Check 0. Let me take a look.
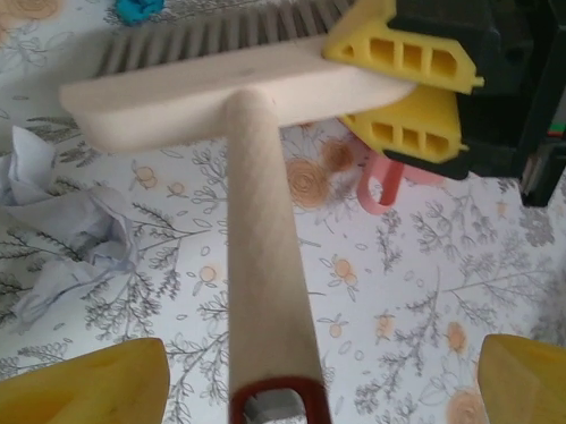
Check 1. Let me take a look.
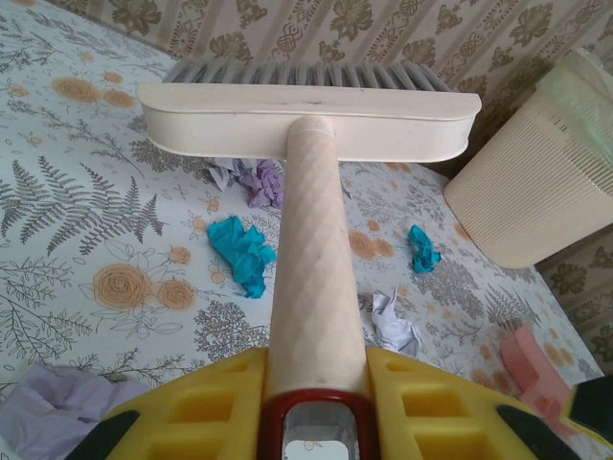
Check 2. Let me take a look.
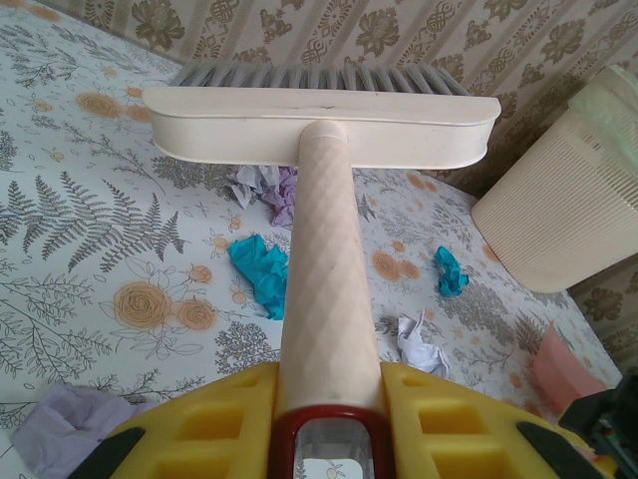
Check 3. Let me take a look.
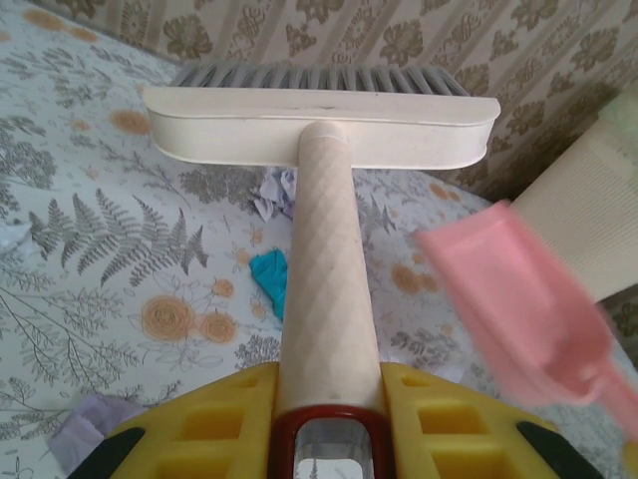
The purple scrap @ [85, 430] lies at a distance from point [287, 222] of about 10.8 inches.
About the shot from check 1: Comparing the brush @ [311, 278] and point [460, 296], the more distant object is point [460, 296].
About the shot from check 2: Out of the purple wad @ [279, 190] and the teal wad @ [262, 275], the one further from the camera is the purple wad.
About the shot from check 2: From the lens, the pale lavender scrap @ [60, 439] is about 8.5 inches away.
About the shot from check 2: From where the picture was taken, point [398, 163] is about 6.7 inches away.
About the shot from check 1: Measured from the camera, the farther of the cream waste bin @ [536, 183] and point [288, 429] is the cream waste bin @ [536, 183].
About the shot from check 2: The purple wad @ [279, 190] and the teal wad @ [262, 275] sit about 5.5 inches from each other.
